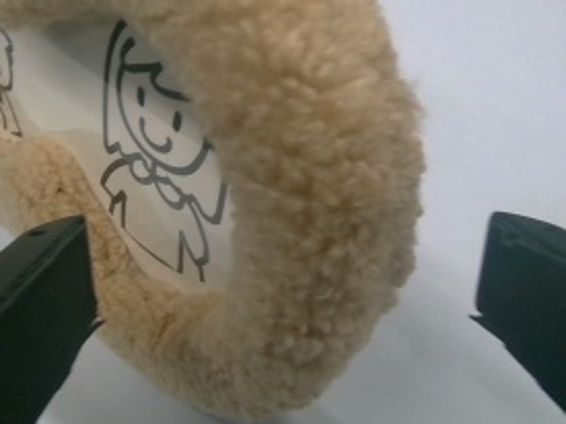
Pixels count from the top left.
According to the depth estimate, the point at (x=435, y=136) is 21.9 cm from the camera.
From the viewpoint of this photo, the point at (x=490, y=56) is 26.4 cm away.
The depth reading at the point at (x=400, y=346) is 15.6 cm.
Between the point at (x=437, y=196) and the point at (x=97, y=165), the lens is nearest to the point at (x=97, y=165).
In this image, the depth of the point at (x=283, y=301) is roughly 7.4 cm.
